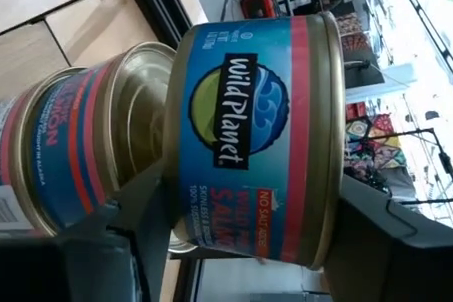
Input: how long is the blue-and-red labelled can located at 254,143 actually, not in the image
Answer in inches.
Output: Approx. 3 inches.
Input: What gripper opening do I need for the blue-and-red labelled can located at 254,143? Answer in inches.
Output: Approx. 2 inches.
